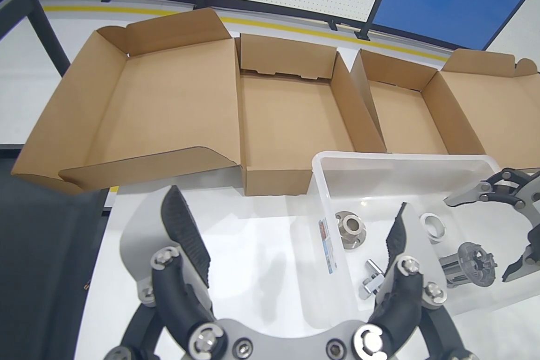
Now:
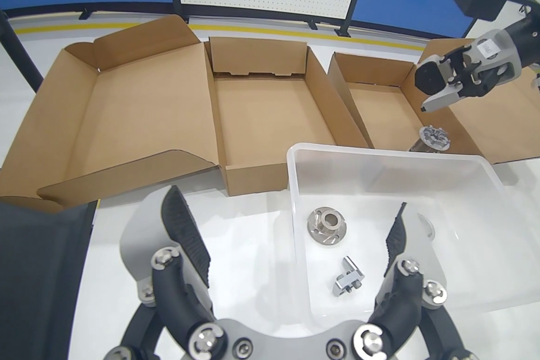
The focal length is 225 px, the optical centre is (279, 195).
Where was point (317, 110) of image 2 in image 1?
[339, 115]
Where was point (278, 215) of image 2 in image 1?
[296, 219]
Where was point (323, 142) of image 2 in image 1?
[344, 148]
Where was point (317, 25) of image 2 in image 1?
[337, 26]
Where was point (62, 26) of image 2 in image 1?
[84, 7]
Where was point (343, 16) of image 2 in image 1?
[365, 19]
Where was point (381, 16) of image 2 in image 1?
[403, 22]
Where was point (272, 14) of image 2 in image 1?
[294, 12]
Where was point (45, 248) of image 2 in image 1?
[55, 229]
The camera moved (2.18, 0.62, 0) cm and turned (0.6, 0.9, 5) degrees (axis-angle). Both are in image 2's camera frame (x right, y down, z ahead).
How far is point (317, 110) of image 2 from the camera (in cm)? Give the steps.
In image 1: (339, 115)
Lens distortion: small
With the camera's turn undone = (339, 115) rotated by (-0.6, -0.9, -5) degrees = (328, 113)
Parallax in x = 328 - 317 = 11 px
Pixels from centre = 328 - 279 = 49 px
Depth = (focal length * move right - pixels from centre * move ahead) / parallax = (225 * 2.18 - 49 * 0) / 11 = (490.5 - 0) / 11 = 490.5 / 11 = 44.6 cm
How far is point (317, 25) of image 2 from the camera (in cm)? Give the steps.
In image 1: (337, 26)
Lens distortion: too large to triangulate
Depth by eye: about 197.9 cm
